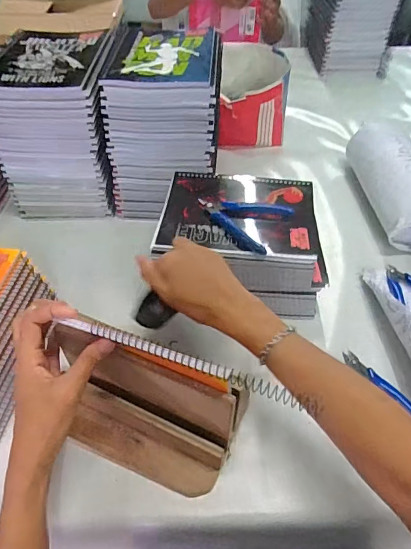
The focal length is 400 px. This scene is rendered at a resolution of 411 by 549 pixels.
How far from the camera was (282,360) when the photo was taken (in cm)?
36.0

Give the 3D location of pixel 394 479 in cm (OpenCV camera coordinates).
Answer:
(14.4, 15.6, 30.3)

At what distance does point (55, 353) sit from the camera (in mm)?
418

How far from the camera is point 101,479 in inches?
16.23

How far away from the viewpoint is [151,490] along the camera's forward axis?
41.0cm

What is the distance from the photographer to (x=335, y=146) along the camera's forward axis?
0.778m

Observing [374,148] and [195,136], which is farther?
[374,148]

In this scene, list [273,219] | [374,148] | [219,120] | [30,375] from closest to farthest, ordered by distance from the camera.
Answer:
[30,375]
[273,219]
[374,148]
[219,120]

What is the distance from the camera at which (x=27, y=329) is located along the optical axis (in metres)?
0.355

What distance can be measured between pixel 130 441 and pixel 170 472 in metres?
0.054

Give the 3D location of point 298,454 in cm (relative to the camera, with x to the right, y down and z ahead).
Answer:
(10.0, 19.5, 43.0)

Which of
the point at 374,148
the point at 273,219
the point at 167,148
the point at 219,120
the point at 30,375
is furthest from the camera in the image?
the point at 219,120

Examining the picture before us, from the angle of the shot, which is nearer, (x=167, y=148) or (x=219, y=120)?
(x=167, y=148)

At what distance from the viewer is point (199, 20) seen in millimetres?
1003

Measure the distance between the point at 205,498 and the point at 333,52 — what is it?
3.225 feet

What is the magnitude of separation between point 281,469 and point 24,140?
550 mm

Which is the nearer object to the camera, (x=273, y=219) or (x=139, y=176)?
(x=273, y=219)

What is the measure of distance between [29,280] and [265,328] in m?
0.303

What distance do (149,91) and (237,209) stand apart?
0.196 meters

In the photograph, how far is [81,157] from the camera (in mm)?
592

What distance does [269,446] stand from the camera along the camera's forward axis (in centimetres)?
43.5

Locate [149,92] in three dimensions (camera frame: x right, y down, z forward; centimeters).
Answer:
(-7.4, -24.2, 52.8)

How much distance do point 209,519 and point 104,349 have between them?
0.675 ft
